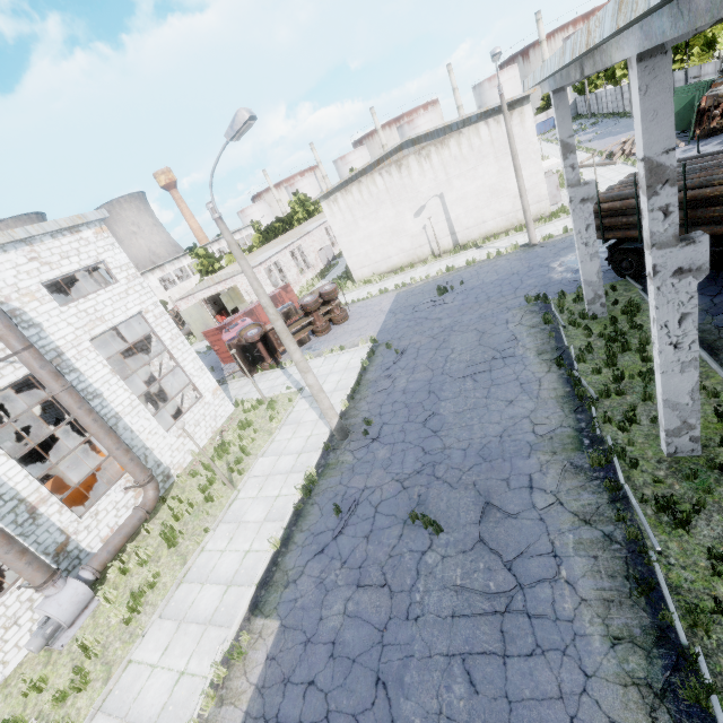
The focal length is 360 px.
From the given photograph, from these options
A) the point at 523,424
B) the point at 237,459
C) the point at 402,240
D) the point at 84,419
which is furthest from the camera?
the point at 402,240

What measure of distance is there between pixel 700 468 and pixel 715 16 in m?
8.09

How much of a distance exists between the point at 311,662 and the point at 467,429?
282 inches

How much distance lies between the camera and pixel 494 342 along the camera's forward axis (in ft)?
49.6

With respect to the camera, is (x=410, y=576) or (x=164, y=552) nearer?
(x=410, y=576)

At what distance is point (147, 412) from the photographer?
52.9 ft

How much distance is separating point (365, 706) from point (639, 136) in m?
10.5

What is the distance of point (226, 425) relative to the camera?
62.5ft

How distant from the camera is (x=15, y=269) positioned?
12984 millimetres

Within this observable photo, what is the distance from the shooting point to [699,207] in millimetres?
11734

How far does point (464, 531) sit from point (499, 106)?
26.8 m

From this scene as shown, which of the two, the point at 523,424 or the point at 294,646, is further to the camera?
the point at 523,424

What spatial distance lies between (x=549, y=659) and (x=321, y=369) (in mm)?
15823

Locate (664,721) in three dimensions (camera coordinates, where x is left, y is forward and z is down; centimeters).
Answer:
(-420, 500, 498)

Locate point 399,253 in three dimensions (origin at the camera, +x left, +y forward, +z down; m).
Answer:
(-3.24, 30.92, -9.23)

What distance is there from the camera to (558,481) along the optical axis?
8.62 meters

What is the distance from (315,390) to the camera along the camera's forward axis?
500 inches

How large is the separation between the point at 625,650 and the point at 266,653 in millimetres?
7015

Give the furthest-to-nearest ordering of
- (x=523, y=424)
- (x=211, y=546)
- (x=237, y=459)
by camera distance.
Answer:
1. (x=237, y=459)
2. (x=211, y=546)
3. (x=523, y=424)

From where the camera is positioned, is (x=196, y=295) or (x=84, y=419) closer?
(x=84, y=419)

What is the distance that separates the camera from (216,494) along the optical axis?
44.9 ft

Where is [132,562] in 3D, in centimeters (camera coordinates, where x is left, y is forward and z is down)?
(793, 1253, 695)

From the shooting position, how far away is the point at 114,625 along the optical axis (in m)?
10.6
